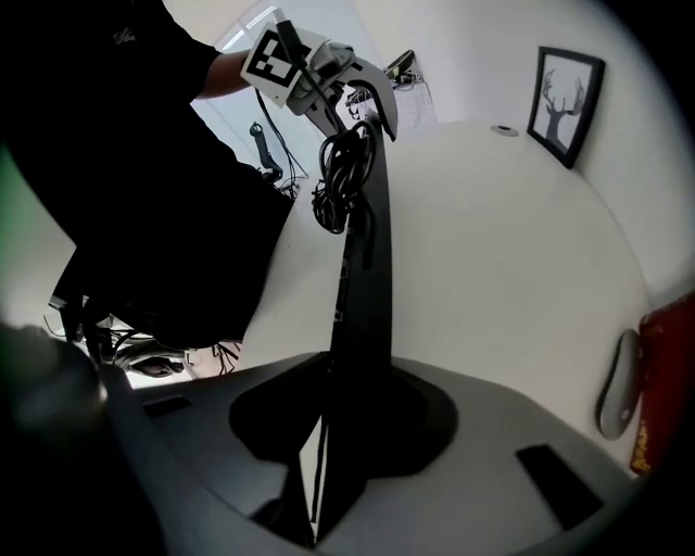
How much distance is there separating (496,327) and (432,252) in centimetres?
9.9

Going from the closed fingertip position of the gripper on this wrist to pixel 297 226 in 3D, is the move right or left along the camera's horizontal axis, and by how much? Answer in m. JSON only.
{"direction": "left", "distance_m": 0.095}

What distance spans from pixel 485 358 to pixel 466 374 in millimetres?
21

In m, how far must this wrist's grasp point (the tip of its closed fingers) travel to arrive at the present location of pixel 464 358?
0.107

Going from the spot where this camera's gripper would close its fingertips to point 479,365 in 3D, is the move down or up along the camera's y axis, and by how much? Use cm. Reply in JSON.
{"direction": "down", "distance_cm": 2.3}

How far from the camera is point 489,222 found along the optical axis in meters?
0.153

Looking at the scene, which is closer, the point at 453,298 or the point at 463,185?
the point at 453,298

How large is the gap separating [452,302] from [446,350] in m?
0.044

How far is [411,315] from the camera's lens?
0.151 meters

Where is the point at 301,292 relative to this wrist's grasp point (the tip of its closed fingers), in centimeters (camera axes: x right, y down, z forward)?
(-5.9, -2.7, 11.9)

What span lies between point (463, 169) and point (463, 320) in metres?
0.237

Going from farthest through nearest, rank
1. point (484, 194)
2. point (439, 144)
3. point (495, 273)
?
point (439, 144)
point (484, 194)
point (495, 273)

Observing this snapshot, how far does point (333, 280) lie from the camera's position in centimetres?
21.0

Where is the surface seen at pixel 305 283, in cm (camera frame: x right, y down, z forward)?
(-6.1, 1.4, 22.9)

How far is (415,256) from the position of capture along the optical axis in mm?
177

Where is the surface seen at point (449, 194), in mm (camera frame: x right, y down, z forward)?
(140, -110, 194)

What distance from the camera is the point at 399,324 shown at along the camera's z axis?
0.152 meters

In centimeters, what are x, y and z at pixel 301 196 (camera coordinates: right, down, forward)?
(-11.4, -19.0, 36.7)

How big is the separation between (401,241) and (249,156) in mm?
2649

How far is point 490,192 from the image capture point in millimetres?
168

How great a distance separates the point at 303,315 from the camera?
20.5 centimetres

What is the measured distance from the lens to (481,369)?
10.2cm

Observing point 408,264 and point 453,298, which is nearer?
point 453,298

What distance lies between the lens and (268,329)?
221mm

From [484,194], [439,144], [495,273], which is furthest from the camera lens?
[439,144]

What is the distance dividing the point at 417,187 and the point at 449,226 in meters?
0.093
